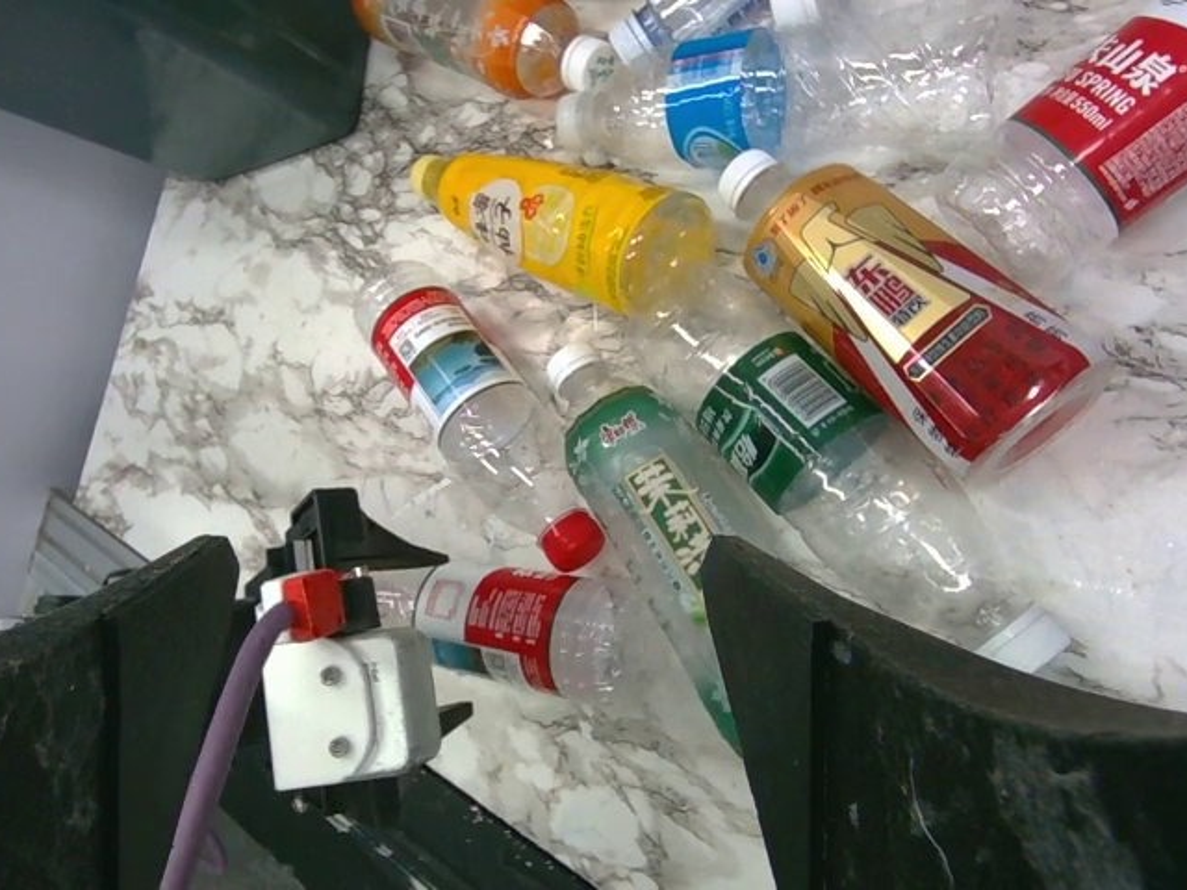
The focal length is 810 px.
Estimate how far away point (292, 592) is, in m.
0.23
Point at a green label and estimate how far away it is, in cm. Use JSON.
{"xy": [781, 403], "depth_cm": 34.0}
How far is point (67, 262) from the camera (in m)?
0.79
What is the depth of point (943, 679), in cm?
8.0
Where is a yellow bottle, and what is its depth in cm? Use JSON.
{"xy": [607, 232], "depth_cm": 39.3}
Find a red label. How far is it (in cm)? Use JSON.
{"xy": [1152, 110], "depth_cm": 27.8}
